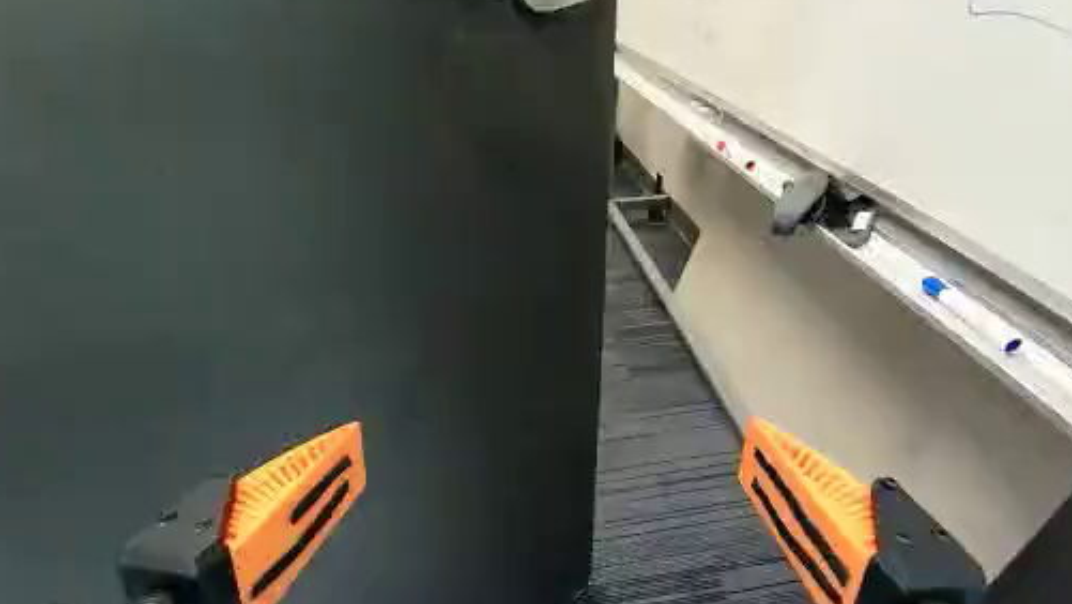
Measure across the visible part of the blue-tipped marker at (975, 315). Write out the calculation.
Actual size: about 12.0 cm
Endpoints: (925, 276), (1018, 348)
Apparent size = sqrt((1018 - 925)^2 + (348 - 276)^2) = 118 px
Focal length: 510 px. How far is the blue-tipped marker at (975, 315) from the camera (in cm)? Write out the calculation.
Depth = focal length * actual size / apparent size = 510 * 12.0 / 118 = 51.9 cm
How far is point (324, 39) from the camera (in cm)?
31.0
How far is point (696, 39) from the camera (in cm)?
115.2
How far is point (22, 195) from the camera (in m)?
0.258
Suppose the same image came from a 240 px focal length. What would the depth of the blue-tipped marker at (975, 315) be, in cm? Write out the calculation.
Depth = focal length * actual size / apparent size = 240 * 12.0 / 118 = 24.4 cm
